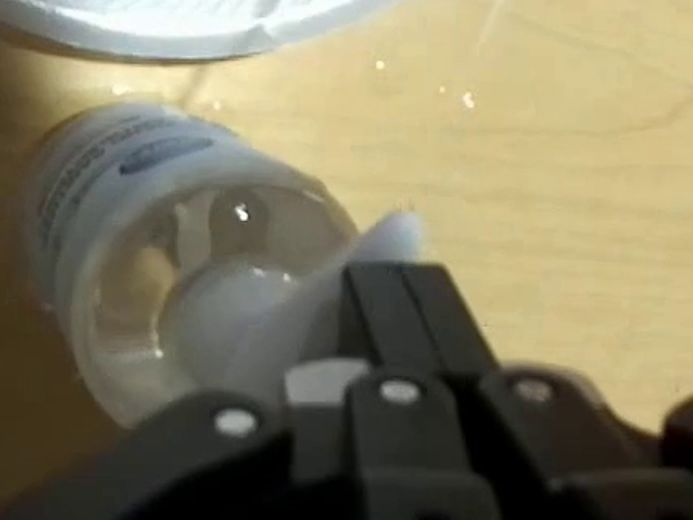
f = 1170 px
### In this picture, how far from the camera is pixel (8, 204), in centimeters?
The depth is 28.8 centimeters.

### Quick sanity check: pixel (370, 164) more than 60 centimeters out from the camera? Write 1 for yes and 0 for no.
0

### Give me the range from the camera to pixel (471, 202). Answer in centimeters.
Its depth is about 33.9 centimeters.

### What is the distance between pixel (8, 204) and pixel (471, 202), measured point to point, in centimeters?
Somewhere around 13.0 centimeters.

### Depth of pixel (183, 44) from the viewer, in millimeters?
I'd estimate 280 millimeters.

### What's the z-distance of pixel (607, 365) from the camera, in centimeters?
Estimated at 36.9 centimeters.

